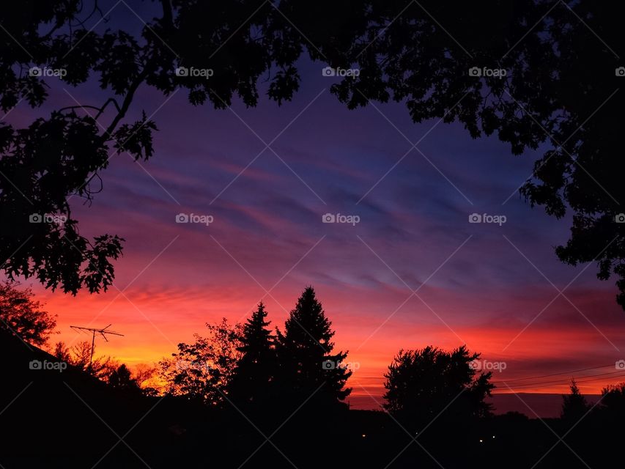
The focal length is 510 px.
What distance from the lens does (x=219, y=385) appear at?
167 feet

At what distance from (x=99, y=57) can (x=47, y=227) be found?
2.58 m

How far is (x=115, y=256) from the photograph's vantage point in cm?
729

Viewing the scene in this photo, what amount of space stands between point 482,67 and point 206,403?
4455cm

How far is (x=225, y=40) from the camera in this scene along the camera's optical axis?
8285 millimetres

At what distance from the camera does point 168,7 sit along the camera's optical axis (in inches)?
307

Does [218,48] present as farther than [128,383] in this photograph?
No

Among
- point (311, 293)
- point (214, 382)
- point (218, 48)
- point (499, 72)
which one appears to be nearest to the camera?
point (218, 48)

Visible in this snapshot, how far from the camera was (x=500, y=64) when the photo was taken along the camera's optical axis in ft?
33.1

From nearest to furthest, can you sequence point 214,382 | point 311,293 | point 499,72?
point 499,72 → point 214,382 → point 311,293

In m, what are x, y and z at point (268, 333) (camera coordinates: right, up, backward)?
(-4.94, -11.13, -57.91)

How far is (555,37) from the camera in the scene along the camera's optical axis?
32.1ft

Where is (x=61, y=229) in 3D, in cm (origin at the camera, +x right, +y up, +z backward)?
(-336, 7, -696)

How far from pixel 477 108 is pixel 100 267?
826 cm

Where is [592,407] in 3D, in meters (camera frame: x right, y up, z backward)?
(7.43, -4.58, -13.38)

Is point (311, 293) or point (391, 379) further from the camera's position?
point (391, 379)

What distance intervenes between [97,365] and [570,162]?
163 feet

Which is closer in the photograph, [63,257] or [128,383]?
[63,257]

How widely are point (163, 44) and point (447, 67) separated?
19.2ft

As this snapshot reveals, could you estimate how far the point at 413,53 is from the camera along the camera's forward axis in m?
10.4

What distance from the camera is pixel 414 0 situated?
9132mm

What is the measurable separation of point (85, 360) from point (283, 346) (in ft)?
66.7

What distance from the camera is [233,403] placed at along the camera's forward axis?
326 inches
